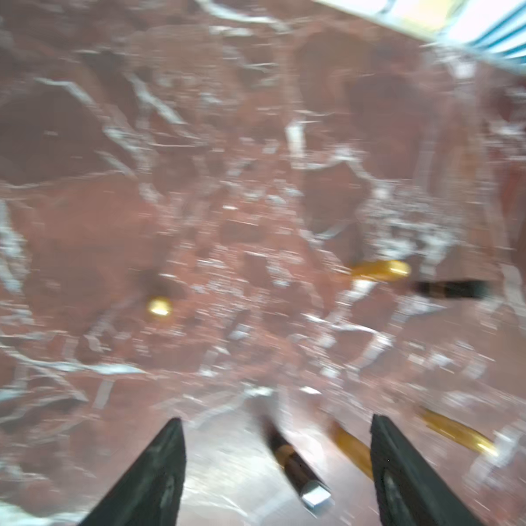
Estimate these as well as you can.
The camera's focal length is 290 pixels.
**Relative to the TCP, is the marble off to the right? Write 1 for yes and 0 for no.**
0

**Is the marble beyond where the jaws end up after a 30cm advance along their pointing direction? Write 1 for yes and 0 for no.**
0

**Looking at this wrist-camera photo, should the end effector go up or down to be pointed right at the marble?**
In my own camera frame, to point at the marble I have to go up.

